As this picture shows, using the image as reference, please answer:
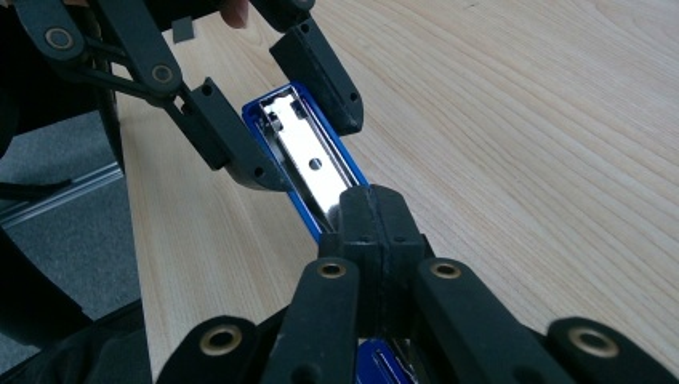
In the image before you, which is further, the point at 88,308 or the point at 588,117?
the point at 88,308

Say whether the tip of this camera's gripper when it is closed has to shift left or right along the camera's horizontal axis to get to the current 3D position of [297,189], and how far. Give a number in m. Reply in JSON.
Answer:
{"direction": "left", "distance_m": 0.022}

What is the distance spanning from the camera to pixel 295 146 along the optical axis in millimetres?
106

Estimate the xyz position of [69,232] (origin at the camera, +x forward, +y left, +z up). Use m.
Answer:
(1.050, 0.818, -0.125)

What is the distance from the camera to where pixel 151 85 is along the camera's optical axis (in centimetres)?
9.4

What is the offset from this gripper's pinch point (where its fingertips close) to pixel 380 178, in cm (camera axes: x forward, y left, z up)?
(8.1, -1.4, 1.4)

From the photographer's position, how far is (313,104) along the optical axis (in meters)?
0.11

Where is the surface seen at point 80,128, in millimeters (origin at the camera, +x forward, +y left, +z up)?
(1383, 1033, 252)

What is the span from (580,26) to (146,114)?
33.1cm

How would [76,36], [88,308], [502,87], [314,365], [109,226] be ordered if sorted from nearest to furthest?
1. [314,365]
2. [76,36]
3. [502,87]
4. [88,308]
5. [109,226]

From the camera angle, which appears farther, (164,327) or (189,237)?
(189,237)

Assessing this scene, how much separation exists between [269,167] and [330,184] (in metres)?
0.02

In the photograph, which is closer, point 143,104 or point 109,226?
point 143,104

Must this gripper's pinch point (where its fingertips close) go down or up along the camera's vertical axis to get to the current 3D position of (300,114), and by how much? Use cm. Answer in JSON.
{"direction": "up", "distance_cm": 3.1}

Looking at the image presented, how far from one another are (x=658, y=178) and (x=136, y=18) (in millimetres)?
226

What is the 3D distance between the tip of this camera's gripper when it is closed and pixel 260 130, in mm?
42

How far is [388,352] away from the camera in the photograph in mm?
100

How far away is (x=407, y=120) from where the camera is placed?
0.718ft

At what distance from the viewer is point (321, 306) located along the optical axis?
60mm

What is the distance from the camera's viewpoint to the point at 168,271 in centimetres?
17.8

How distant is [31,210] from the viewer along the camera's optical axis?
112.6 centimetres

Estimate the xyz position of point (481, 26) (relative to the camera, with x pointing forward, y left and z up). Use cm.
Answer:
(27.1, -11.2, 13.0)

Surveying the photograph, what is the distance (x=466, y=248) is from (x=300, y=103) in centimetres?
10.2

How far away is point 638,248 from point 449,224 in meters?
0.08

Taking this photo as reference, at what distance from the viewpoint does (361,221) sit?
0.09 m

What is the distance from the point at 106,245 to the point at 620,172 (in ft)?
3.85

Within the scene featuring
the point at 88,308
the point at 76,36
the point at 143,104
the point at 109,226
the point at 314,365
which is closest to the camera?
the point at 314,365
